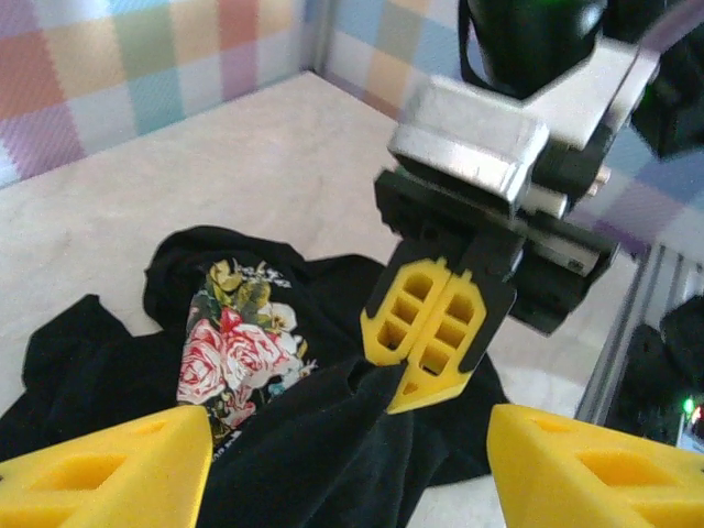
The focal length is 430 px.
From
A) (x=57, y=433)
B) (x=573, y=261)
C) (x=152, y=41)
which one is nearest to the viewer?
(x=573, y=261)

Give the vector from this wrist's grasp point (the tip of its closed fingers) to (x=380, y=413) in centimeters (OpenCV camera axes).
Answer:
(1.2, 1.9, 6.7)

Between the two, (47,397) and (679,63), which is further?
(47,397)

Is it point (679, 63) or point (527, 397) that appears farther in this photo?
point (527, 397)

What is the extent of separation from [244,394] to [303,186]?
1.142 ft

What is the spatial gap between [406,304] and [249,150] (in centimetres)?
56.8

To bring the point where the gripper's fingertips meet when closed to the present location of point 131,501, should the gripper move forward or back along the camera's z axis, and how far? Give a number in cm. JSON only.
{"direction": "back", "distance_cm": 3.1}

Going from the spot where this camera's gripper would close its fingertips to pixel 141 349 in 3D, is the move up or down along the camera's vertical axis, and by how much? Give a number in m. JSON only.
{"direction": "down", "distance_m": 0.043}

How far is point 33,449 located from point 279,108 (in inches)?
24.54

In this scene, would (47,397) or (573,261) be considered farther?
(47,397)

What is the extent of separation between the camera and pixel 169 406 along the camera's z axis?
383 millimetres

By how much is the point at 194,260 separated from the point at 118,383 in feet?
0.46

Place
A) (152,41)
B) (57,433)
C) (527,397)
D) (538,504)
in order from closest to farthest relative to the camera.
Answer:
(538,504) < (57,433) < (527,397) < (152,41)

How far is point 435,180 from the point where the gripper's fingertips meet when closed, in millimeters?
86

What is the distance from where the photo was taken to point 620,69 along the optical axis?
124 millimetres

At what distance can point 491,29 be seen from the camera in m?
0.18

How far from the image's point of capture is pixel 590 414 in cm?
48.3

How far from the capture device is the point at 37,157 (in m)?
0.57

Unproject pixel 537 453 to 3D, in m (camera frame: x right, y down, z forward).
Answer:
(0.032, 0.032, 0.072)

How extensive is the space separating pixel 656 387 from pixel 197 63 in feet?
2.55

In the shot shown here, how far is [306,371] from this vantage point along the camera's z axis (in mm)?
432

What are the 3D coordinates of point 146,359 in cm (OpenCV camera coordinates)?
(-18.4, 8.7, 39.7)

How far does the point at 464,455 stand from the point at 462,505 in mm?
43

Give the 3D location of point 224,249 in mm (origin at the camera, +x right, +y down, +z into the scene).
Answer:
(-136, -18, 487)

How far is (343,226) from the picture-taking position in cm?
60.9

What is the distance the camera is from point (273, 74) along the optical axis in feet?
2.78

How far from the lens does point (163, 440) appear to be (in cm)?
7.3
